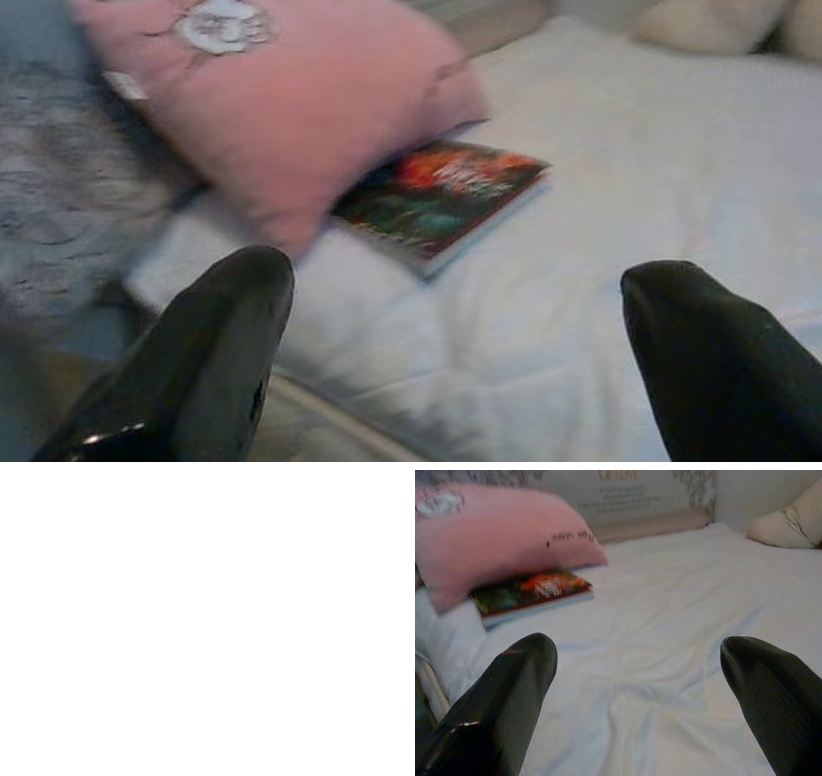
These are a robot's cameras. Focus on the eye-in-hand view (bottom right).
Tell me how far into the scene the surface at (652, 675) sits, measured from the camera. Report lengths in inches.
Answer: 13 in
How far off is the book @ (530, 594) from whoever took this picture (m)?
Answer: 0.48 m
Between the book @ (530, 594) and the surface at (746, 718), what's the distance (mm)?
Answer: 447 mm
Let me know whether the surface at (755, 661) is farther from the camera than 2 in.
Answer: yes
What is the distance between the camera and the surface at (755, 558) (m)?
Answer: 0.77 m
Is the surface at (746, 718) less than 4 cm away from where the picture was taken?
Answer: no
